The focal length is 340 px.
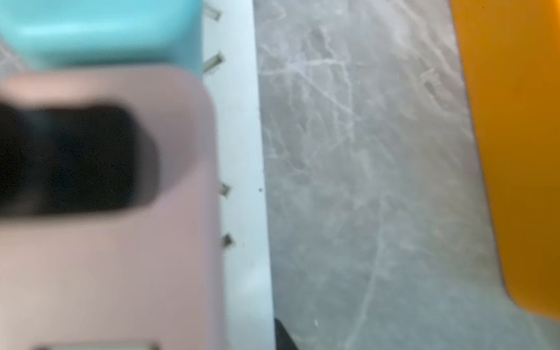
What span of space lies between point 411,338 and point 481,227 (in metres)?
0.038

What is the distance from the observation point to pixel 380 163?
0.392ft

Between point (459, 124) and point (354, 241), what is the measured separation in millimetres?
49

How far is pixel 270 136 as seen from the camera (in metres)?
0.111

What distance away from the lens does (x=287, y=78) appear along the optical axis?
11.3 centimetres

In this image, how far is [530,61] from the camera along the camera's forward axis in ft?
0.356

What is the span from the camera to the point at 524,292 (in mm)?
121

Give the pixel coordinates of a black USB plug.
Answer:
[91, 161]

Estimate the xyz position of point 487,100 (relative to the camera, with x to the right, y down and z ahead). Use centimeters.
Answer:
(5.9, -2.2, 12.2)

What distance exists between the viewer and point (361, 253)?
4.58 inches

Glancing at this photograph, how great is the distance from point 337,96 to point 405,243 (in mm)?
46

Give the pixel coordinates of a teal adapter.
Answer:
(91, 11)

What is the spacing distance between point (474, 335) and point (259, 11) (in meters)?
0.111

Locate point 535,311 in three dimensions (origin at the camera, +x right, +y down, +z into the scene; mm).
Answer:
(68, 35, 123)

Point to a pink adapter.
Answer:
[101,267]

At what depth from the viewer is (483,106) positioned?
0.405 ft

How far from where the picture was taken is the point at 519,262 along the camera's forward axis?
0.120 meters
